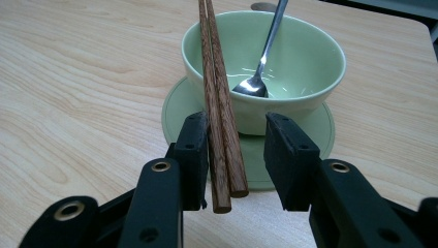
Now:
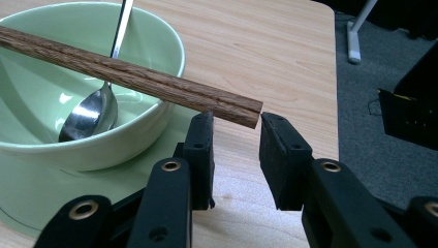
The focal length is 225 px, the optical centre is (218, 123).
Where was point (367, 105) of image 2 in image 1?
hidden
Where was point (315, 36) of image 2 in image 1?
[412, 48]
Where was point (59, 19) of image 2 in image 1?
[229, 23]
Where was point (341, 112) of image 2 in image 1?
hidden
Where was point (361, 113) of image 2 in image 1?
hidden
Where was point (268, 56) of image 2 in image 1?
[369, 64]
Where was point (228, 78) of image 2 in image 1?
hidden
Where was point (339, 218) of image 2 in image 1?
on the gripper
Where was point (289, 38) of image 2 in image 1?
[387, 50]
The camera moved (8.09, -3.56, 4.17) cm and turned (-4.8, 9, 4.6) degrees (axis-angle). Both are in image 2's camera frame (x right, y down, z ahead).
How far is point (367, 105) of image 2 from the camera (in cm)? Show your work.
In image 1: hidden, so can't triangulate
Depth by eye ≈ 115.1 cm
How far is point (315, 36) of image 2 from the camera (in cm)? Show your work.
In image 1: (412, 48)
Lens distortion: small
Corrected for the turn = (412, 48) rotated by (4.8, -9, -4.6) degrees = (356, 23)
Disparity in x = 356 - 315 = 41 px
Pixels from centre = 356 - 218 = 138 px
Depth = (focal length · move right - pixels from centre · move ahead) / disparity = (225 · 8.09 - 138 · 4.17) / 41 = (1820.25 - 575.46) / 41 = 1244.79 / 41 = 30.4 cm
